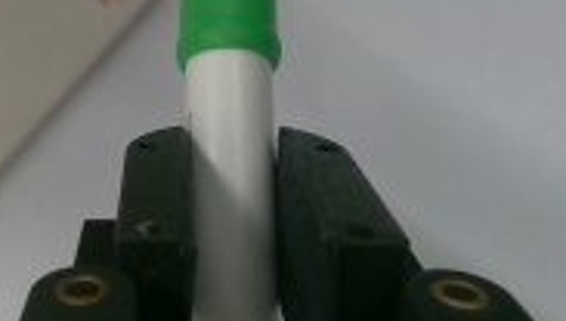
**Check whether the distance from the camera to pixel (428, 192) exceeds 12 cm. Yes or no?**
Yes

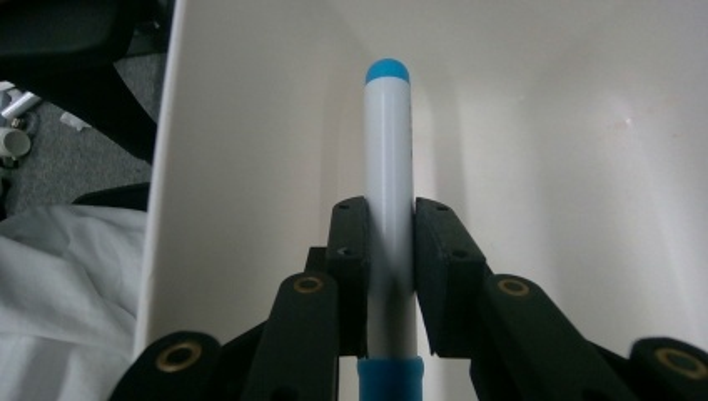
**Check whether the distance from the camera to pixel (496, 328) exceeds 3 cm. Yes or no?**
Yes

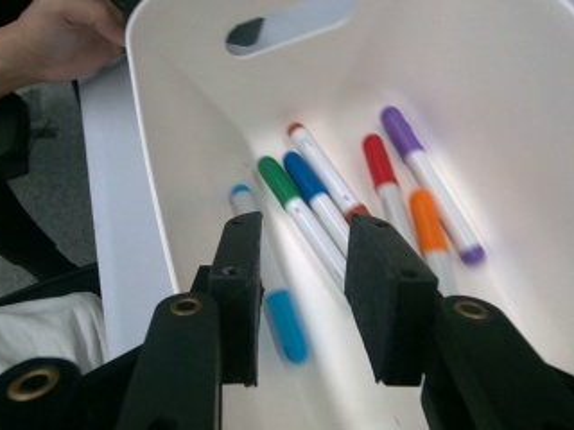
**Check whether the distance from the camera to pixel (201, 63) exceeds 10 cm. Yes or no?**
Yes

